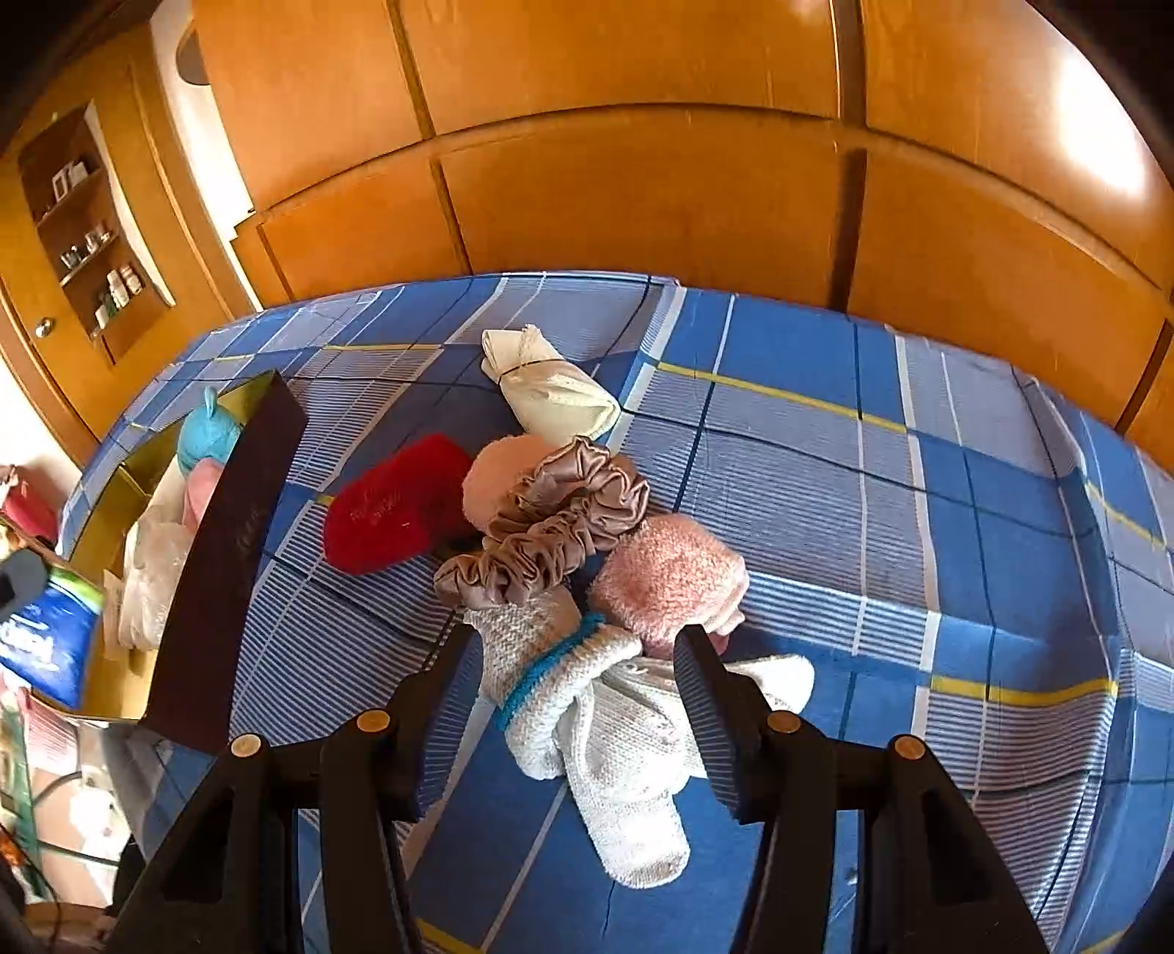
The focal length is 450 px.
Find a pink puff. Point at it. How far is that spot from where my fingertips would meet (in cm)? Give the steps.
Where the fingertips would meet: at (581, 637), depth ≈ 12.9 cm
Pink puff: at (492, 469), depth ≈ 18.4 cm
Forward = object depth - fingertip depth = 18.4 - 12.9 = 5.5 cm
Right of the fingertips ≈ -3.6 cm
Down from the fingertips ≈ -5.5 cm
Straight-line distance = √(forward² + right² + down²) = √(5.5² + (-3.6)² + (-5.5)²) = 8.6 cm
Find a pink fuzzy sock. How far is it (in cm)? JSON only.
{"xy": [668, 580], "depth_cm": 14.5}
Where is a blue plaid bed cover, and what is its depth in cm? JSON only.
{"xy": [918, 476], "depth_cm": 20.0}
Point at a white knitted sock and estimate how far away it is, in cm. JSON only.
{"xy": [595, 720], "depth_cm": 11.9}
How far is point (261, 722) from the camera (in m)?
0.163
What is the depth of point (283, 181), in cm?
38.8
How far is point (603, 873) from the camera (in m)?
0.118
